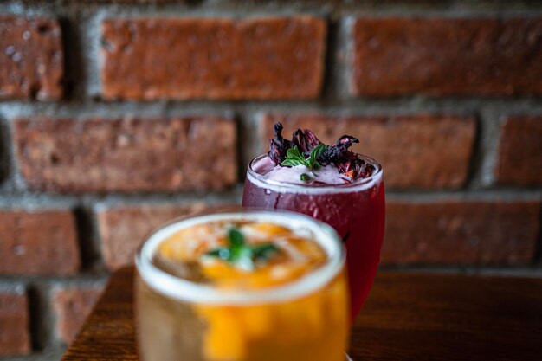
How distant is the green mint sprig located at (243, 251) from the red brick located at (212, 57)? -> Roughly 33.8 cm.
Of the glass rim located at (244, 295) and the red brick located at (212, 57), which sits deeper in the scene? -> The red brick is further.
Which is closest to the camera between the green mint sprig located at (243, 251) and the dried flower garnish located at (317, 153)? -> The green mint sprig is closer.
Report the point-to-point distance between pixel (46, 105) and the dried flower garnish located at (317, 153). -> About 30.4 cm.
